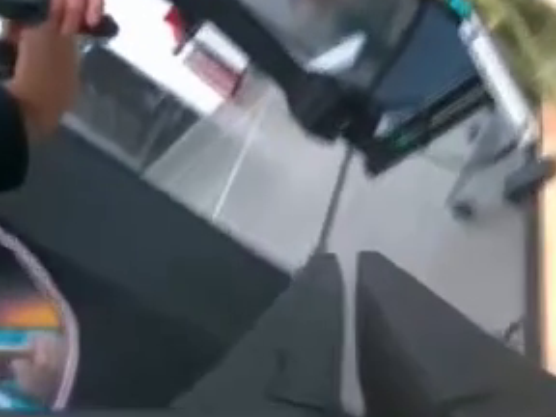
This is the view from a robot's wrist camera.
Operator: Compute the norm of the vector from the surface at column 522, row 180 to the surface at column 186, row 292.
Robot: 1.87 metres
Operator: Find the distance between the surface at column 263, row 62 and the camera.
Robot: 0.82 metres
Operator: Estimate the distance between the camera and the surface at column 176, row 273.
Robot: 2.37 metres
